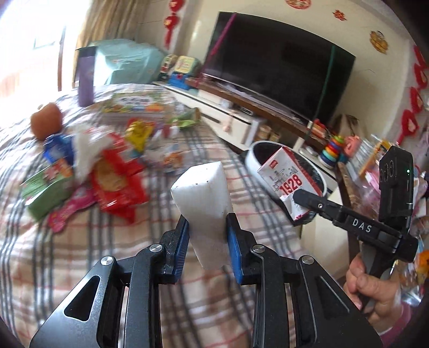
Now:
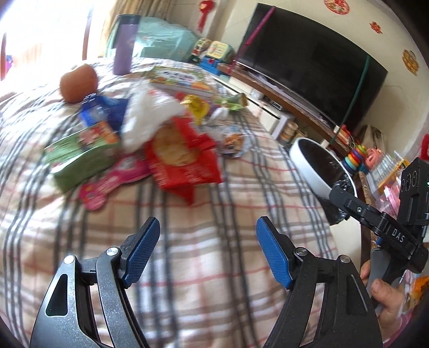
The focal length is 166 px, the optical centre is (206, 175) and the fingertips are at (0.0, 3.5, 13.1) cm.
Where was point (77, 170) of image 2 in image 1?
[44, 201]
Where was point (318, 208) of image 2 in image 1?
[276, 211]
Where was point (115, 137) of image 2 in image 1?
[70, 171]
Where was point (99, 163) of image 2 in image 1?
[60, 194]
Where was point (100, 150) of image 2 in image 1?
[59, 184]
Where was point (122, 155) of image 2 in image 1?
[76, 186]
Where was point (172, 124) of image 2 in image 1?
[105, 157]
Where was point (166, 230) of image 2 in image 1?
[112, 246]
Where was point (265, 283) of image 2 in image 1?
[205, 291]
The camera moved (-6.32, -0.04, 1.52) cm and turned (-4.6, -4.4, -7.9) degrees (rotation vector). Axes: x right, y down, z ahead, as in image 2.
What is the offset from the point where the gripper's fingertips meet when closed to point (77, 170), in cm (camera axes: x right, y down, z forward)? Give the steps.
Match in image 1: (44, 201)
Lens distortion: too large to triangulate
Depth ≈ 13.2 cm
Right of the camera ≈ -13.1 cm
Down from the camera ≈ -0.6 cm
Offset = (right, down, depth) − fingertips = (-13.1, -0.6, 13.2) − (0.0, 3.5, 13.1) = (-13.1, -4.1, 0.1) cm
Would closing now pinch that exact spot? no
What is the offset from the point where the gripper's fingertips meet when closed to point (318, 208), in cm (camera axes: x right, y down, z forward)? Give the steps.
Match in image 1: (276, 211)
Lens distortion: too large to triangulate
Depth ≈ 22.7 cm
Right of the camera ≈ 18.7 cm
Down from the camera ≈ 5.5 cm
Offset = (right, down, depth) − fingertips = (18.7, 5.5, 22.7) − (0.0, 3.5, 13.1) = (18.7, 2.0, 9.6) cm
Would closing now pinch that exact spot? no
